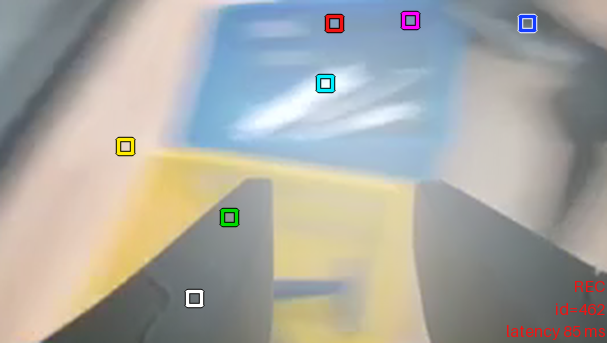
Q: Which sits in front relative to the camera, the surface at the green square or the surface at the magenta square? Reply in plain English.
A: The surface at the green square is closest.
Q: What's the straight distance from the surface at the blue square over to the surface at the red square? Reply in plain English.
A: Looks like 10.0 inches.
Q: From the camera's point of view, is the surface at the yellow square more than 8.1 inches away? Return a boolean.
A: True
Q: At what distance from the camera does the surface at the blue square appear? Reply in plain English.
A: Around 8.9 inches.
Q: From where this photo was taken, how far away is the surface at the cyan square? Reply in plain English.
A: Roughly 18.7 inches from the viewpoint.
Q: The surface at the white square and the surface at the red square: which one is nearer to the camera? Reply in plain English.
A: Should be the surface at the white square.
